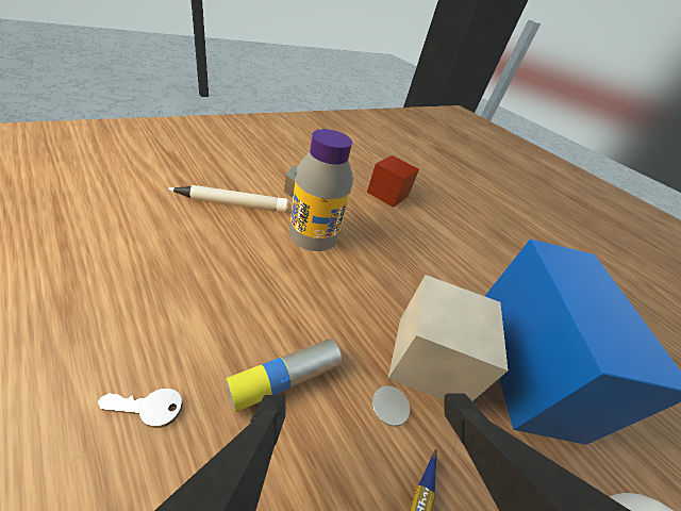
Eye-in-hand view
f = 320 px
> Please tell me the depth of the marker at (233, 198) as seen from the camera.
around 293 millimeters
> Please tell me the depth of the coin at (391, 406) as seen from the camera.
around 191 millimeters
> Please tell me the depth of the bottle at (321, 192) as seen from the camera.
around 239 millimeters
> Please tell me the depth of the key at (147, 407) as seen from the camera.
around 163 millimeters
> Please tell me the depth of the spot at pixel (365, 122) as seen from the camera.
around 535 millimeters
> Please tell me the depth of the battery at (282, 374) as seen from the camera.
around 176 millimeters
